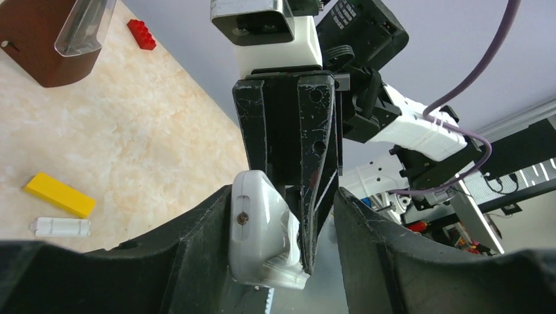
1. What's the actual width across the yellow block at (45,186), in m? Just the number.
0.028
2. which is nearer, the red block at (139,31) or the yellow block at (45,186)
yellow block
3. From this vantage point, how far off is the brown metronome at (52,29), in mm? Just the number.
373
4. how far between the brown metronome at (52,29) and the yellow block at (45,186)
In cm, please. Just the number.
20.9
